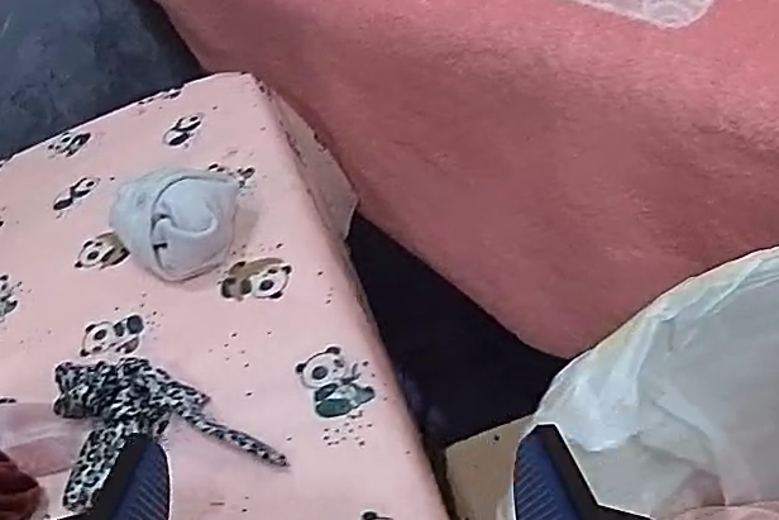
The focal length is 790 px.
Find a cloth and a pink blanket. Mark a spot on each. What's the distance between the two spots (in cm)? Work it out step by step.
Cloth: pixel (178, 219), depth ~ 35.2 cm
Pink blanket: pixel (613, 25), depth ~ 36.8 cm
Offset in the image plane ~ 23.4 cm
Depth offset = 36.8 - 35.2 = 1.6 cm
Total distance = sqrt(offset in the image plane**2 + depth offset**2) = sqrt(23.4**2 + 1.6**2) = 23.5 cm
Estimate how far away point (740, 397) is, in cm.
31.6
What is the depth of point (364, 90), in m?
0.53
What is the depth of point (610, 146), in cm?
37.7
